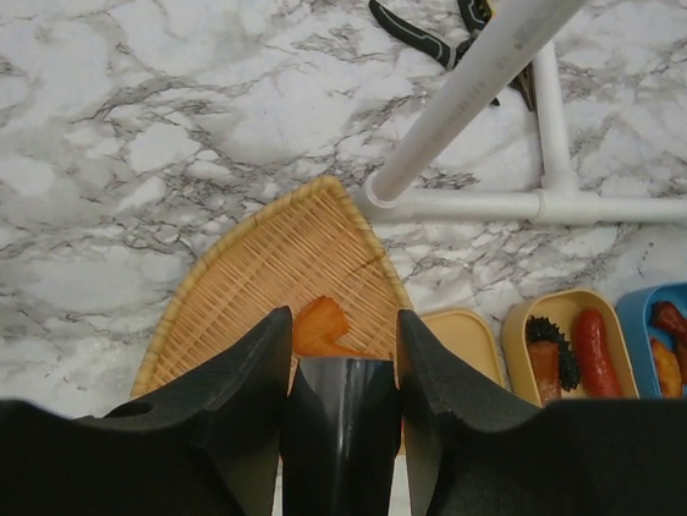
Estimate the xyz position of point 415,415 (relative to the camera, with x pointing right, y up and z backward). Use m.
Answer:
(0.014, -0.031, -0.093)

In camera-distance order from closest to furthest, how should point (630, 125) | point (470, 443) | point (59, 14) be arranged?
point (470, 443) < point (59, 14) < point (630, 125)

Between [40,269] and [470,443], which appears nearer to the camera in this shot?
[470,443]

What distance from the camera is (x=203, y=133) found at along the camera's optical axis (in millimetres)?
422

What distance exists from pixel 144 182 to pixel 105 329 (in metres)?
0.122

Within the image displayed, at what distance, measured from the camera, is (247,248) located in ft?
1.283

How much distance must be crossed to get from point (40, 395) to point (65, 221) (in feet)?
0.433

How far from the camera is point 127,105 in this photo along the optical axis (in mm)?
413

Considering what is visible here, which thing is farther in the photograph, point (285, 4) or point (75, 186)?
point (285, 4)

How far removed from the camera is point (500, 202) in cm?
44.0

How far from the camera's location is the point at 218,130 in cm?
42.5

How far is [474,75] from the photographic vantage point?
0.222 meters

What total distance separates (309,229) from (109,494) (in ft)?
1.166

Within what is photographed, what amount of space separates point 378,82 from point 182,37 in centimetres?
18.4

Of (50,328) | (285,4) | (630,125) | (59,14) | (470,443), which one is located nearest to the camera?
(470,443)

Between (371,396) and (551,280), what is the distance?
0.400m

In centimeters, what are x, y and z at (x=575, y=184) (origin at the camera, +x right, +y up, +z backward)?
(22.6, 7.2, -45.5)

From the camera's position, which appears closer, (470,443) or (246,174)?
(470,443)

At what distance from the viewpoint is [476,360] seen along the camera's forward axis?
0.424 meters

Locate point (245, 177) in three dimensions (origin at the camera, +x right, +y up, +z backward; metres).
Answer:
(-0.085, 0.070, -0.422)

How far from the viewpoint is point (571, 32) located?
53.2 centimetres

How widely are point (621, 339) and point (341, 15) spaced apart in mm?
407

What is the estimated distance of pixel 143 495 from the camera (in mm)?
55
